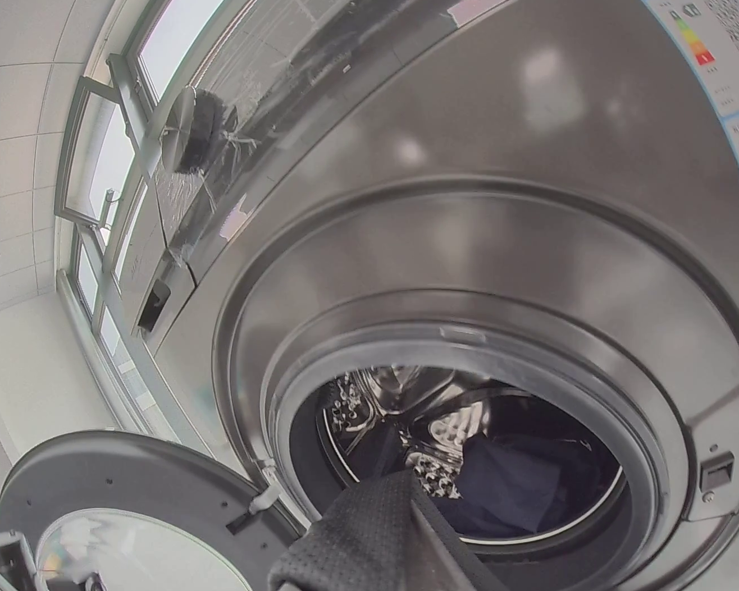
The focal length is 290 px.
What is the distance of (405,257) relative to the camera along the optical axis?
144 mm

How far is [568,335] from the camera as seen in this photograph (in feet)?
0.377

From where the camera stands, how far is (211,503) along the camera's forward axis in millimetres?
232

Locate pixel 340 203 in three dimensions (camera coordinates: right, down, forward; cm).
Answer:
(-1.4, -4.5, 14.2)

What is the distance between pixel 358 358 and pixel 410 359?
32 millimetres

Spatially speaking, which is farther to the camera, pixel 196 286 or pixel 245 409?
pixel 245 409

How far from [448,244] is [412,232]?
18 millimetres

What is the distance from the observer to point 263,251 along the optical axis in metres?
0.175

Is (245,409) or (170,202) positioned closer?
(170,202)

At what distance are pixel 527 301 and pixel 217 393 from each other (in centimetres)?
28.0

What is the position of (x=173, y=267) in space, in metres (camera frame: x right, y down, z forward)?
(-0.165, -0.027, 0.220)

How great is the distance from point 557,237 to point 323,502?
0.317 metres

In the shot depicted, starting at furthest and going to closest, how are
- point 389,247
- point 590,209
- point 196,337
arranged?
1. point 196,337
2. point 389,247
3. point 590,209

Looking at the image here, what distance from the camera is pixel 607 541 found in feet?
0.456

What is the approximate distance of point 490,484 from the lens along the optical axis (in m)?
0.312

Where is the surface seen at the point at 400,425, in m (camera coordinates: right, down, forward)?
(0.062, 0.258, 0.542)

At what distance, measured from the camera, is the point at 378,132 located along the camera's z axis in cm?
12.2

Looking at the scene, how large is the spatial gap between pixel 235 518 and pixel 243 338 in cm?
20.2

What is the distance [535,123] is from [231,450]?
38.5cm

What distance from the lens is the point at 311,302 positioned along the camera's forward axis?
18.1cm

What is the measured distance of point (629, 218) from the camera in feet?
0.287

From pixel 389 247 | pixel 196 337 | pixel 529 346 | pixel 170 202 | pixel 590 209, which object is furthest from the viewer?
pixel 196 337
